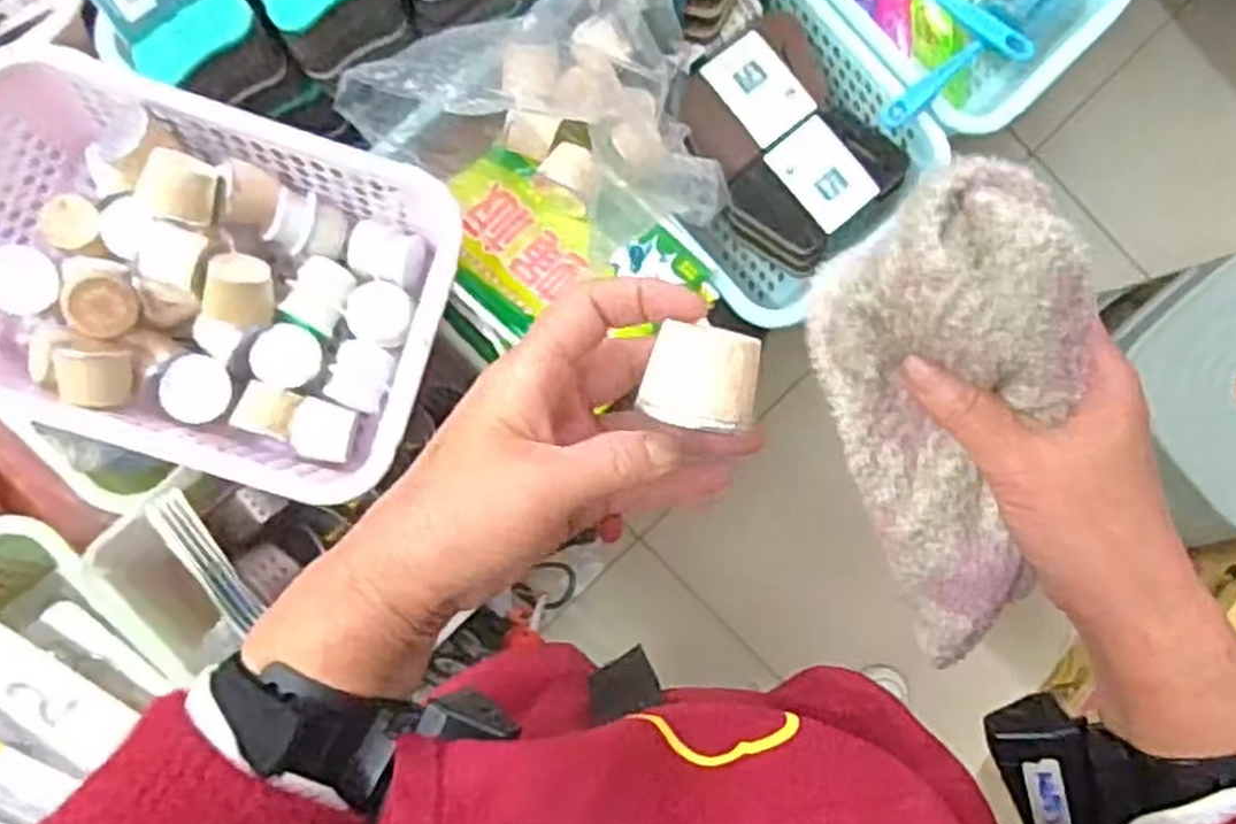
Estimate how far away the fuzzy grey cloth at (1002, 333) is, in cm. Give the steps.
Edges: (992, 157), (938, 664)
Real span ≈ 18.8 cm
Span in the image = √((992 − 938)² + (664 − 157)²) = 510 px
Focal length ≈ 920 px
Distance from the camera = focal length × real span ÷ span in the image = 920 × 18.8 ÷ 510 = 33.9 cm
